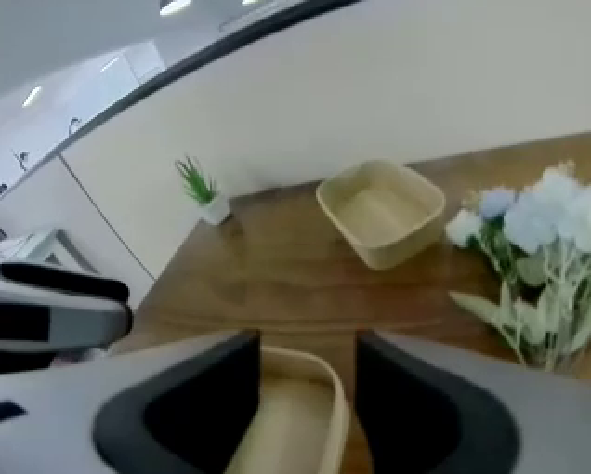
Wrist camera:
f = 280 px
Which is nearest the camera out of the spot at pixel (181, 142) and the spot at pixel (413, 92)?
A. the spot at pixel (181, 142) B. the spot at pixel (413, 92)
B
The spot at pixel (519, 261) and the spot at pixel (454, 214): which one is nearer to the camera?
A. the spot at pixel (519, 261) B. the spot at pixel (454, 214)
A
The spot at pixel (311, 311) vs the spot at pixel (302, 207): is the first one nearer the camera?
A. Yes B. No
A
